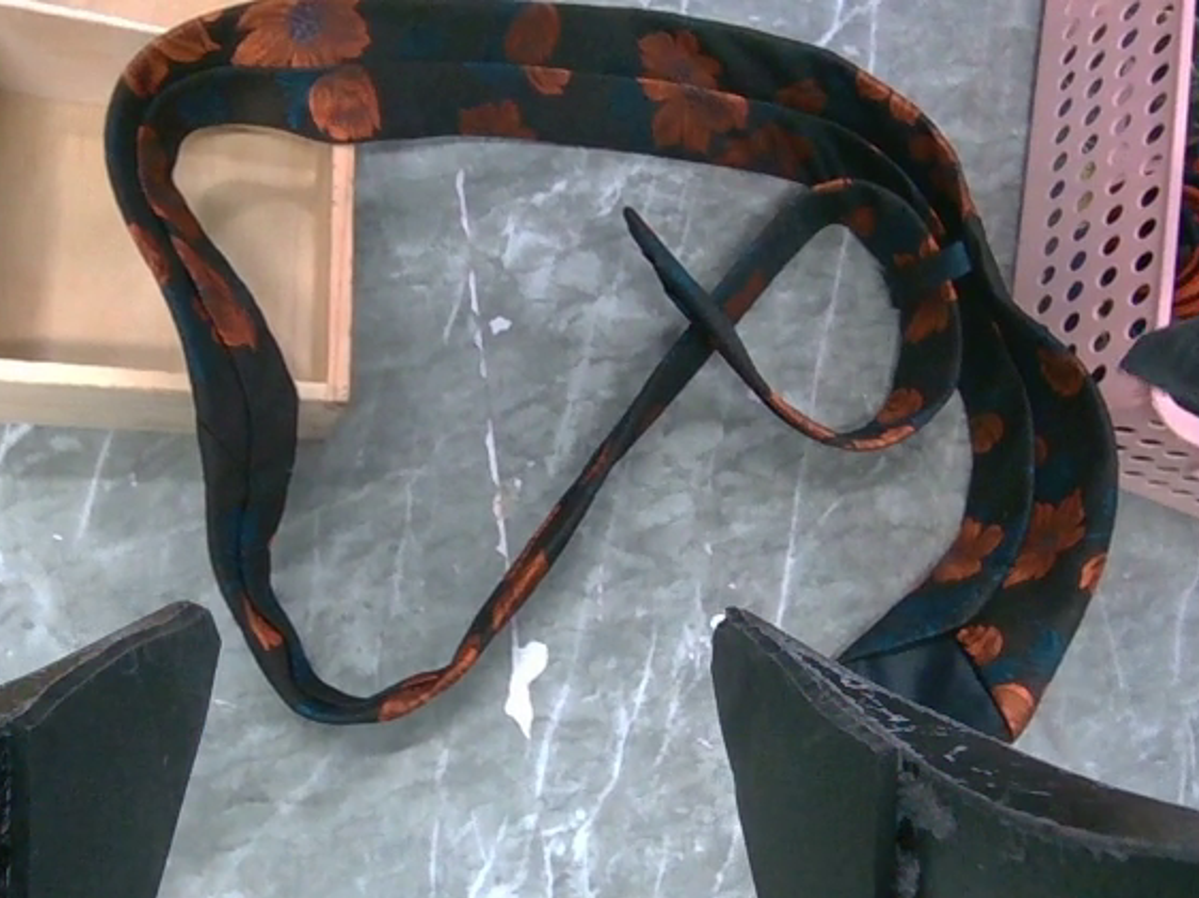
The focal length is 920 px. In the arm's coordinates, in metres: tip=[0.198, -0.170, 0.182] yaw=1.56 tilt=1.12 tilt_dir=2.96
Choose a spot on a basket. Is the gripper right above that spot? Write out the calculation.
Basket: at (1116, 43)
Spot straight below the gripper: (306, 661)
Gap right in the image ≈ 0.335 m
Gap up in the image ≈ 0.280 m
Image right, in the arm's axes = (cos(yaw), sin(yaw)) = (cos(1.56), sin(1.56)) = (0.011, 1.000)
Image up, in the arm's axes = (-sin(yaw), cos(yaw)) = (-1.000, 0.011)
Move = gap right * image right + gap up * image up = 0.335 * (0.011, 1.000) + 0.280 * (-1.000, 0.011) = (-0.276, 0.338) m
New position = tip + move = (0.198, -0.170) + (-0.276, 0.338) = (-0.078, 0.168) m
Distance to move = sqrt((-0.276)^2 + 0.338^2) = 0.436 m
Lined up (within 0.02 m)? 0.436 >= 0.02, so no
